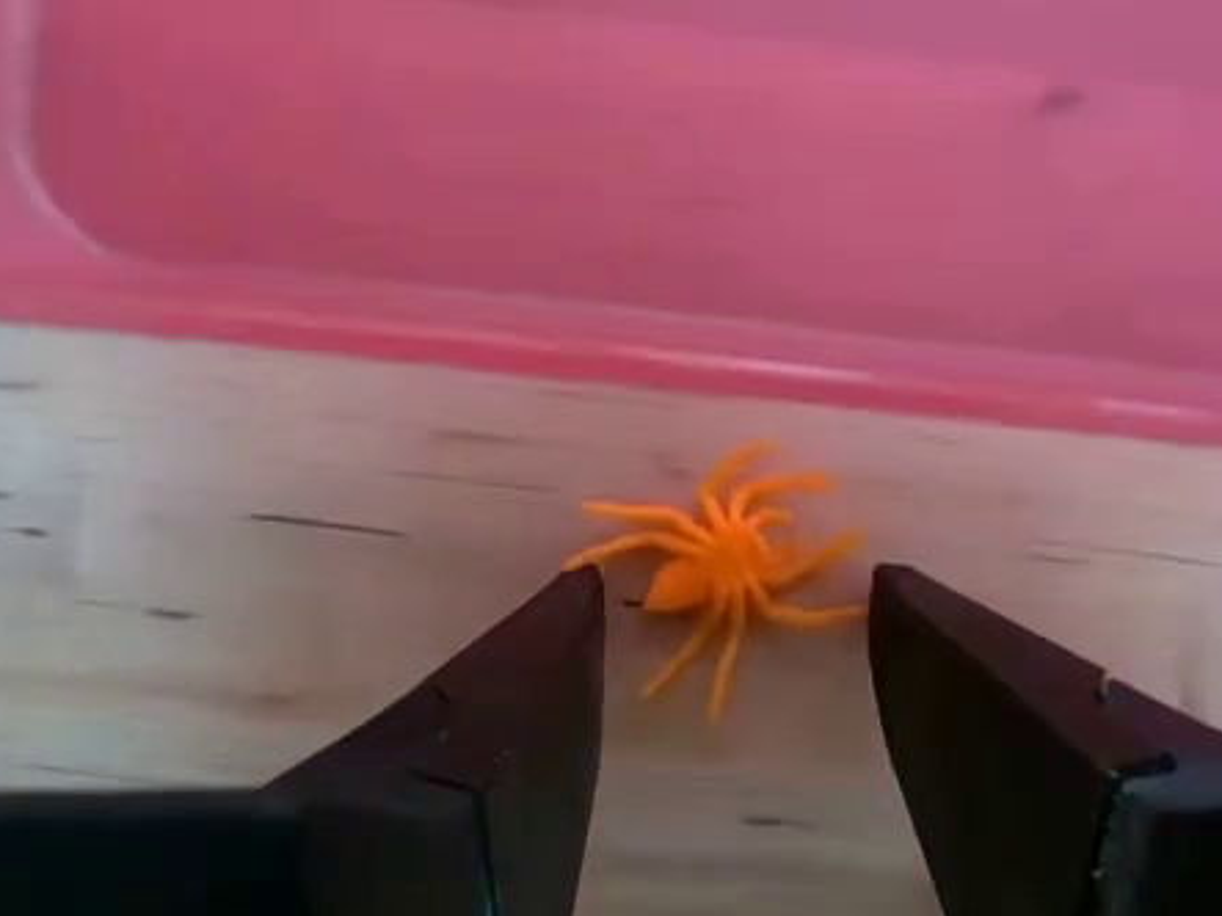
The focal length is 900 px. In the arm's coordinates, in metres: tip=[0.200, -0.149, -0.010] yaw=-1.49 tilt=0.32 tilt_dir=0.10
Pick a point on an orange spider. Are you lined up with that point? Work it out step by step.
Orange spider: pixel (724, 572)
Where the gripper would land: (750, 599)
Offset right in the picture: about -0.004 m
Offset up in the picture: about 0.003 m
Picture right, in the arm's axes = (cos(yaw), sin(yaw)) = (cos(-1.49), sin(-1.49)) = (0.081, -0.997)
Picture up, in the arm's axes = (-sin(yaw), cos(yaw)) = (0.997, 0.081)
Move = offset right * picture right + offset up * picture up = -0.004 * (0.081, -0.997) + 0.003 * (0.997, 0.081) = (0.003, 0.004) m
Goal = tip + move = (0.200, -0.149) + (0.003, 0.004) = (0.203, -0.145) m
Length of the move = sqrt(0.003^2 + 0.004^2) = 0.005 m
Lined up (within 0.02 m)? 0.005 < 0.02, so yes
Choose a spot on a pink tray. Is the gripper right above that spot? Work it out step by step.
Pink tray: pixel (1104, 191)
Where the gripper would land: (750, 599)
Offset right in the picture: about 0.043 m
Offset up in the picture: about 0.050 m
Picture right, in the arm's axes = (cos(yaw), sin(yaw)) = (cos(-1.49), sin(-1.49)) = (0.081, -0.997)
Picture up, in the arm's axes = (-sin(yaw), cos(yaw)) = (0.997, 0.081)
Move = offset right * picture right + offset up * picture up = 0.043 * (0.081, -0.997) + 0.050 * (0.997, 0.081) = (0.053, -0.039) m
Goal = tip + move = (0.200, -0.149) + (0.053, -0.039) = (0.253, -0.188) m
Length of the move = sqrt(0.053^2 + (-0.039)^2) = 0.066 m
Lined up (within 0.02 m)? 0.066 >= 0.02, so no
